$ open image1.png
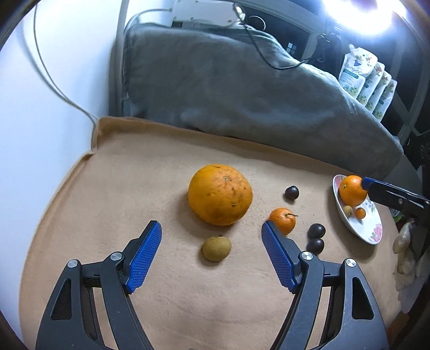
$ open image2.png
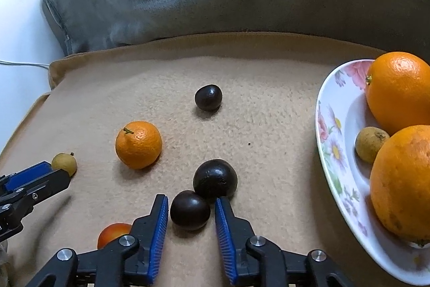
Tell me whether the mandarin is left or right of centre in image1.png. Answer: Right
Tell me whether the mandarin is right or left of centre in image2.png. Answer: Left
